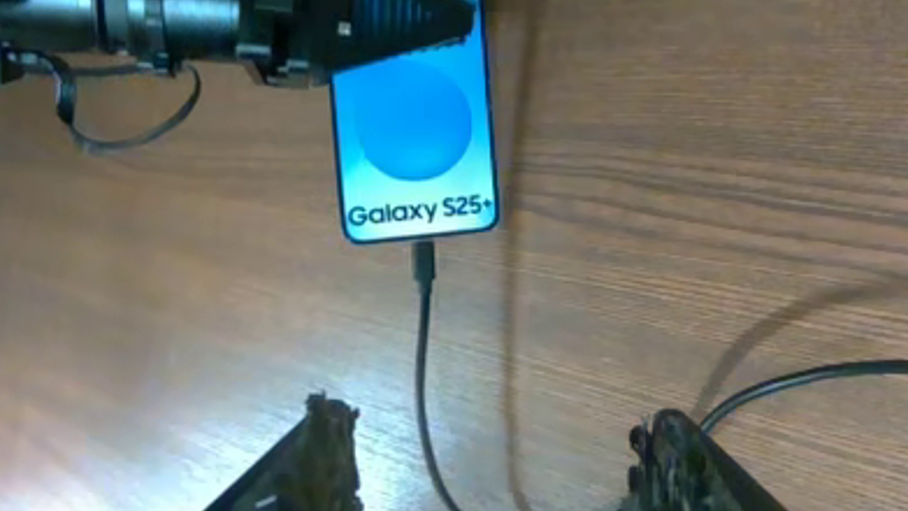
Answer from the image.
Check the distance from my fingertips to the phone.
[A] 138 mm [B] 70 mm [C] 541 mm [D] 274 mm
D
